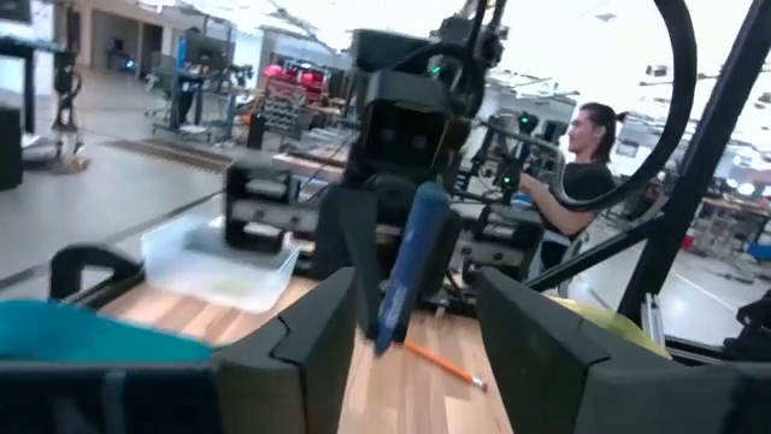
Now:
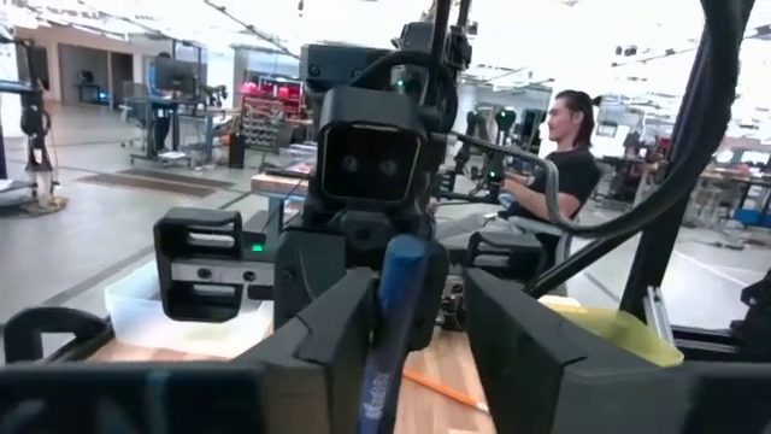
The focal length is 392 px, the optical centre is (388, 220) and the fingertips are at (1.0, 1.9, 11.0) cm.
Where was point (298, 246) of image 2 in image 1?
[338, 199]
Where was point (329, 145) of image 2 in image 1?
[373, 118]
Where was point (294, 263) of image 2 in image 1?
[334, 213]
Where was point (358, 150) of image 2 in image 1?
[396, 124]
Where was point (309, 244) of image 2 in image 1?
[347, 198]
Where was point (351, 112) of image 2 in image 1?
[393, 92]
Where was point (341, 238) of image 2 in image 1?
[374, 196]
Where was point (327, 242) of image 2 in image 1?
[362, 199]
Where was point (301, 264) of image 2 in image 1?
[340, 214]
